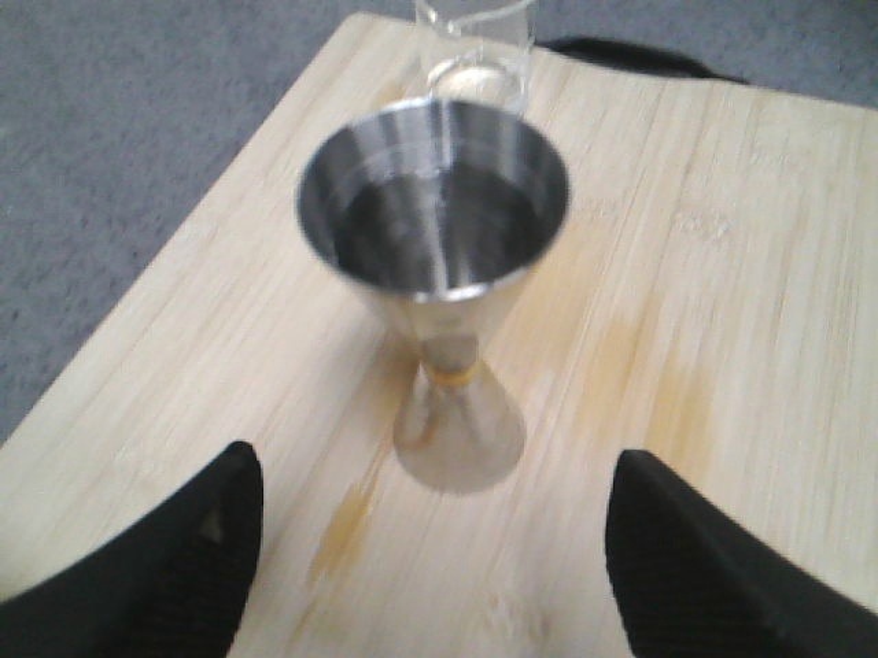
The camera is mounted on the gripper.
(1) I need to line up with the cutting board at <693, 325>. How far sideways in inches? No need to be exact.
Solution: 3 inches right, approximately.
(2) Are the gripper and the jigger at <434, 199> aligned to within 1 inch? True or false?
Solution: False
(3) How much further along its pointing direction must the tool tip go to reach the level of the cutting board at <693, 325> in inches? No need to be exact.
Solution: 4 inches forward.
